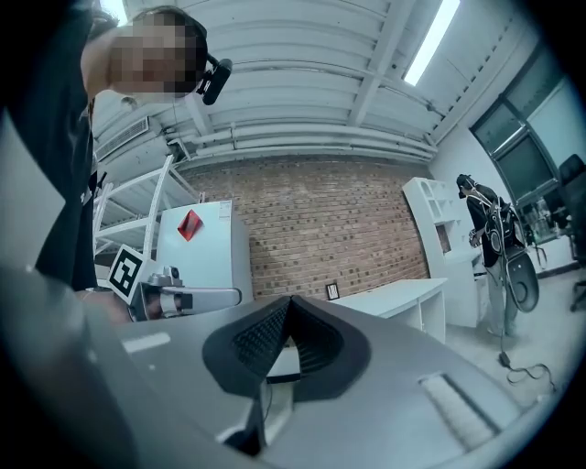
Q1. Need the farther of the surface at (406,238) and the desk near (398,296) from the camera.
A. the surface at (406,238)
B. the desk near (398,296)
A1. A

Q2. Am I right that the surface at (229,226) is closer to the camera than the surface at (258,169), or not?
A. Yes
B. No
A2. A

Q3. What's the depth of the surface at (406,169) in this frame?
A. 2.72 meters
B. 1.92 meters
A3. B

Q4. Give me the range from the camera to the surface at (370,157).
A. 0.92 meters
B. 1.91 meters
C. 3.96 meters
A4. B

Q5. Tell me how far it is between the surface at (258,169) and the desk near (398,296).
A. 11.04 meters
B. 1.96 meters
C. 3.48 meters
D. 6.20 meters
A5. B

